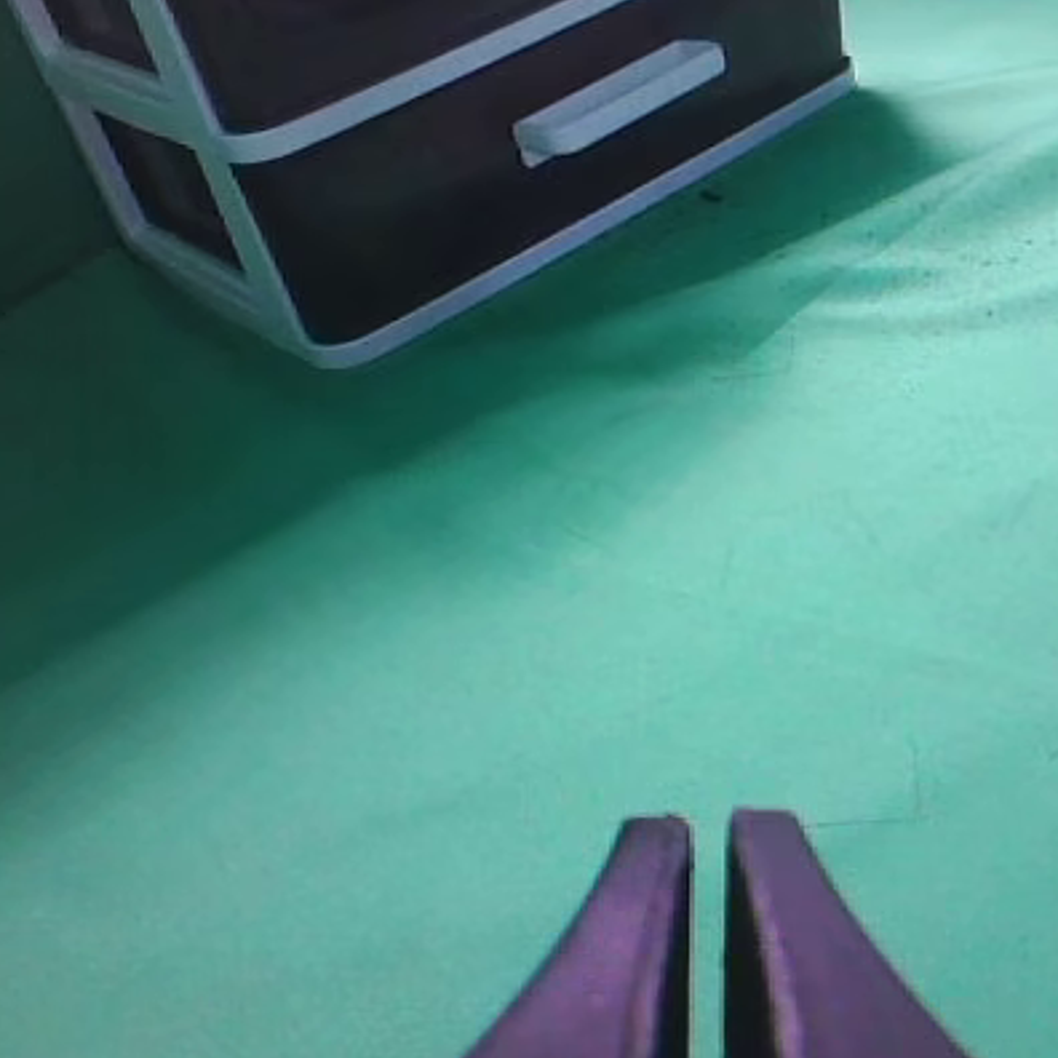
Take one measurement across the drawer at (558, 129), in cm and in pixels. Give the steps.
True span ≈ 7.5 cm
Edge pixels: (525, 53), (593, 210)
Apparent span = √((593 − 525)² + (210 − 53)²) = 171 px
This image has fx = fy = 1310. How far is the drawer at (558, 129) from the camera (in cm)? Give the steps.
Depth = focal length × true span ÷ apparent span = 1310 × 7.5 ÷ 171 = 57.5 cm
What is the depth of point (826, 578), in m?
0.401
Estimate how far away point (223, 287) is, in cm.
59.7
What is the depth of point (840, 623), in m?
0.385
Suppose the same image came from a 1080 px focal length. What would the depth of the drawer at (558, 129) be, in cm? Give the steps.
Depth = focal length × true span ÷ apparent span = 1080 × 7.5 ÷ 171 = 47.4 cm
